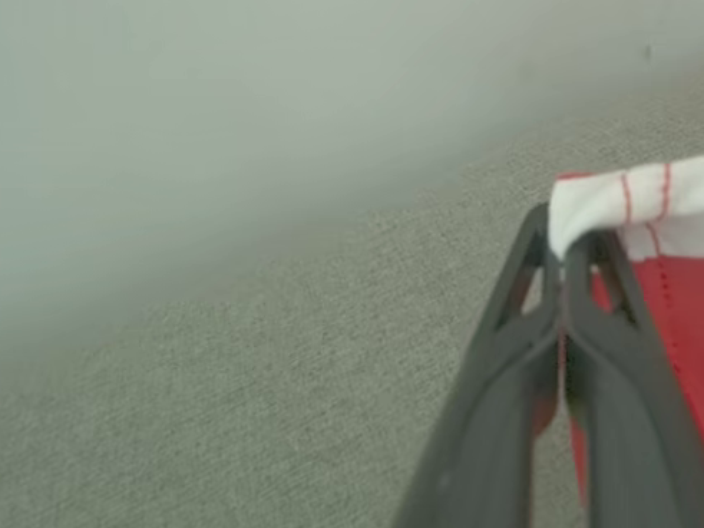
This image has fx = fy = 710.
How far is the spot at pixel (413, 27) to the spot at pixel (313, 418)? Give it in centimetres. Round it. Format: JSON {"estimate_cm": 20}
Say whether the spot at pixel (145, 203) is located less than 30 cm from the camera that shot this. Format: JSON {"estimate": false}
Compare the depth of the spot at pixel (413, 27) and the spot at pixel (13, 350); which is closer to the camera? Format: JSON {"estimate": "spot at pixel (413, 27)"}
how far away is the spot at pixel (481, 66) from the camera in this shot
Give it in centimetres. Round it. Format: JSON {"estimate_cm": 36}
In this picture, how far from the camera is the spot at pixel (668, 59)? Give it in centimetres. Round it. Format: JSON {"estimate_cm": 39}
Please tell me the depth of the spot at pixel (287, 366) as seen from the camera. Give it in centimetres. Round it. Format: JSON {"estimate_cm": 24}
